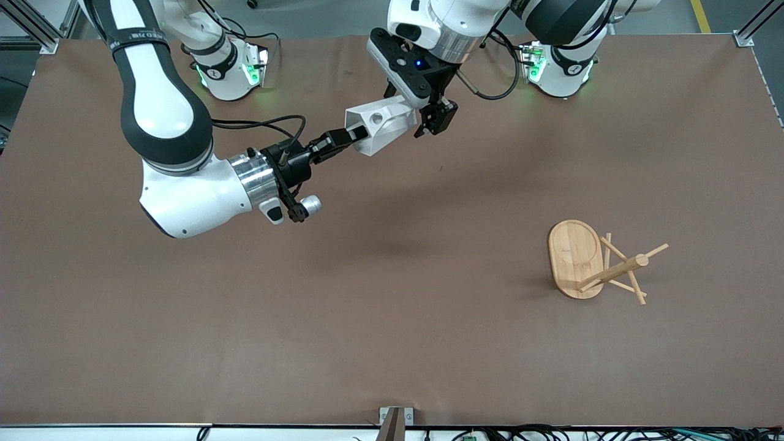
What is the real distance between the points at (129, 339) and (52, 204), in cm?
49.9
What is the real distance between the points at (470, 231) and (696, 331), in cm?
62.1
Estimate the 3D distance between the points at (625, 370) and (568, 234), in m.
0.366
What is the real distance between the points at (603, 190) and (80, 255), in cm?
150.9
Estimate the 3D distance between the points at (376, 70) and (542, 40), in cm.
88.2
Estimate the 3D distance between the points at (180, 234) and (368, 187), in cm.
66.9
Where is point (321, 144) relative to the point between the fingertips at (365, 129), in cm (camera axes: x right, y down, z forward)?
-6.4, 4.3, -8.0
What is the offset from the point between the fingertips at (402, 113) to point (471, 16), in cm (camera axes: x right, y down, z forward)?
7.5, -4.8, -24.1
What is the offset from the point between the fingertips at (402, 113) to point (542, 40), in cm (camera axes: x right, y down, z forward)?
17.5, -4.1, -19.5
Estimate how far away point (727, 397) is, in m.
0.965
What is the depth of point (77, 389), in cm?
99.9
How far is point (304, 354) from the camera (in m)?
1.023
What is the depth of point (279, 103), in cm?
130.1
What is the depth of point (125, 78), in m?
0.480
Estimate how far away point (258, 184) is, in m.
0.597
